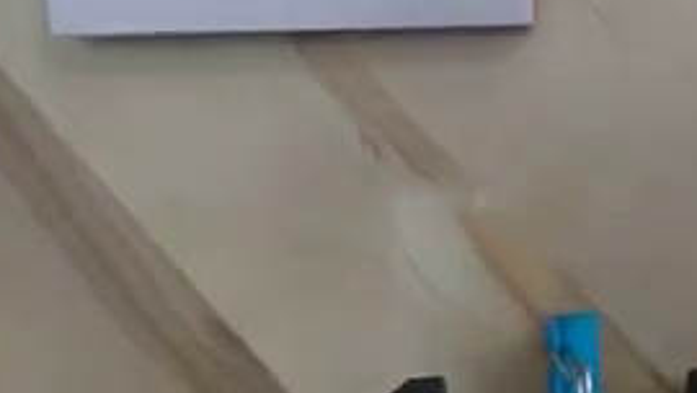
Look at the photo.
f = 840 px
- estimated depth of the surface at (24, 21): 0.15 meters.
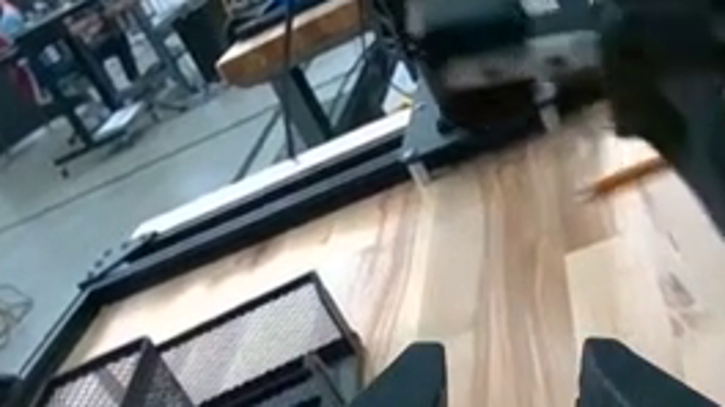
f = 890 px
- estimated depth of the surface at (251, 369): 0.51 meters.
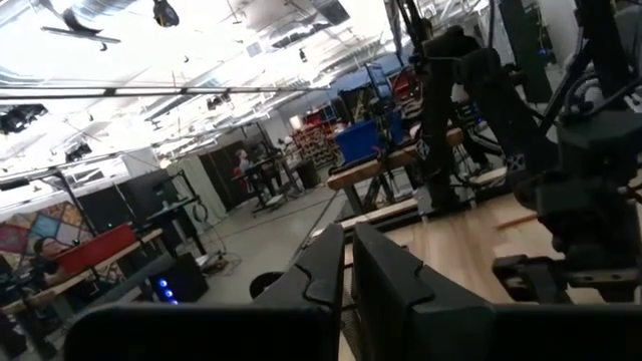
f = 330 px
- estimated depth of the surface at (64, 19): 2.73 meters.
